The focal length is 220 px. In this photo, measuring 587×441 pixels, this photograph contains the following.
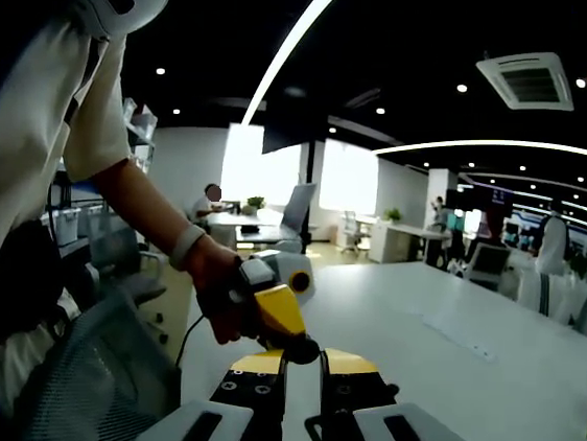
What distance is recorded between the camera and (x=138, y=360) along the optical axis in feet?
0.723

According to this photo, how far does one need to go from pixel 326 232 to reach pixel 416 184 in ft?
10.616

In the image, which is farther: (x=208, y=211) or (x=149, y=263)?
(x=208, y=211)

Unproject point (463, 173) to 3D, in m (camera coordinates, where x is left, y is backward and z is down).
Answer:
(-4.958, -5.054, -1.550)

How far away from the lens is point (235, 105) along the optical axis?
3885mm

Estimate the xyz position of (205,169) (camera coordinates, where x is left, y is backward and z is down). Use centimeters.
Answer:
(174.9, -410.4, -104.2)

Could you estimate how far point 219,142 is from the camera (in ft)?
13.757

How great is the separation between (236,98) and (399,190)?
476.5 cm

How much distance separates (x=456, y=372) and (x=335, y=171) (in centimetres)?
528.6

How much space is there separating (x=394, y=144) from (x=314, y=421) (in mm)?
6115

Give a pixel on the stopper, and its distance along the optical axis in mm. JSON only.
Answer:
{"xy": [303, 348], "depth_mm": 114}

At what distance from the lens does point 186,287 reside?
7.817 ft

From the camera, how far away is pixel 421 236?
337.7 centimetres

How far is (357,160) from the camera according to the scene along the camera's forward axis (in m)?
5.420

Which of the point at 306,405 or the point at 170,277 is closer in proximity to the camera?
the point at 306,405

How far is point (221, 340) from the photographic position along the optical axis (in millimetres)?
218

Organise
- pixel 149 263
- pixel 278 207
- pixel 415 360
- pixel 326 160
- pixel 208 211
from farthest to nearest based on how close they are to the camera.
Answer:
pixel 326 160 > pixel 278 207 > pixel 208 211 > pixel 149 263 > pixel 415 360

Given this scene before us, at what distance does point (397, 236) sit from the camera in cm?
414.0
